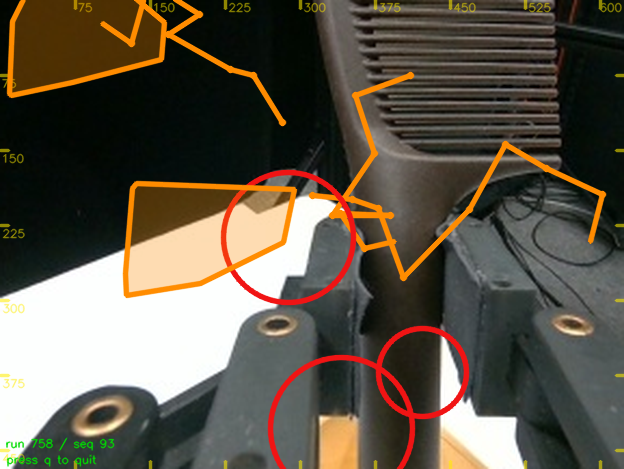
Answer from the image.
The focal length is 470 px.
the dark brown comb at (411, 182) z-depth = 9.2 cm
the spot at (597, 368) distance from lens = 5.7 cm
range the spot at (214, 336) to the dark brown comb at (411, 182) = 28.9 cm
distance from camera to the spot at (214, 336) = 35.3 cm
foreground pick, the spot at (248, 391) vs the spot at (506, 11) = The spot at (248, 391)
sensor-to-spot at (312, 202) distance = 54.0 cm
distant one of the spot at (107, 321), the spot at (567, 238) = The spot at (567, 238)
